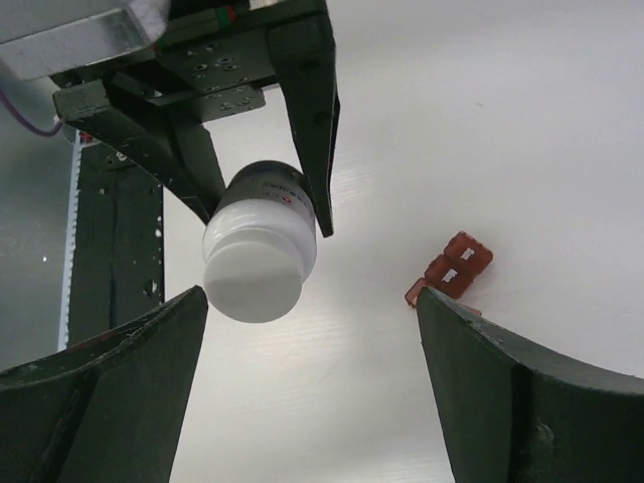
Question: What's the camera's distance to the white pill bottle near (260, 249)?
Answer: It's 14.8 cm away.

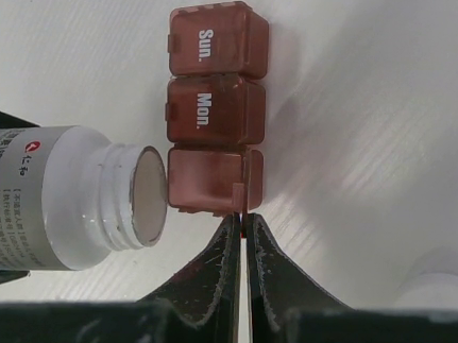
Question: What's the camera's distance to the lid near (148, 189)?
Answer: It's 14.3 cm away.

